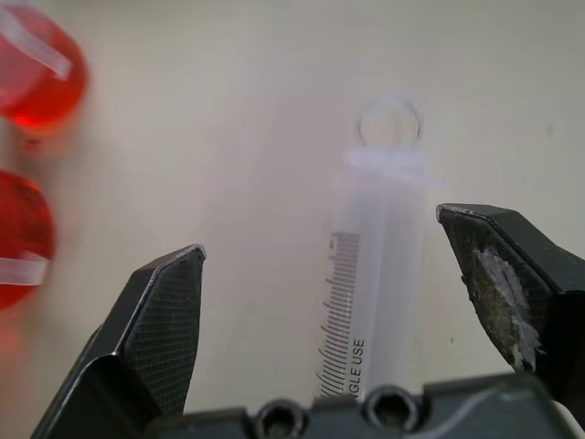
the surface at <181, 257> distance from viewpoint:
9 centimeters.
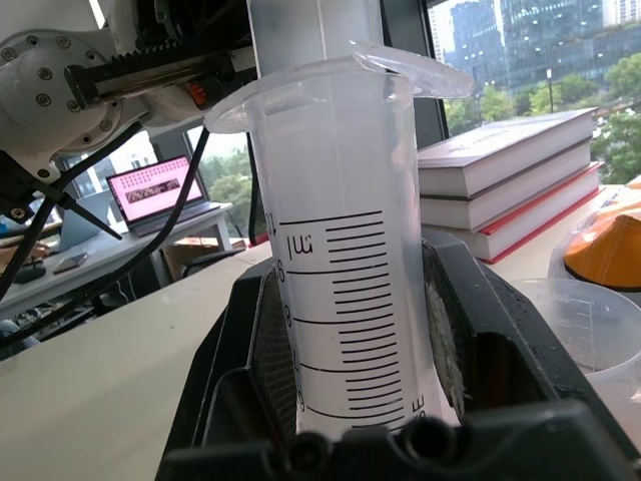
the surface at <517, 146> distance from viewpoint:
45 centimeters.
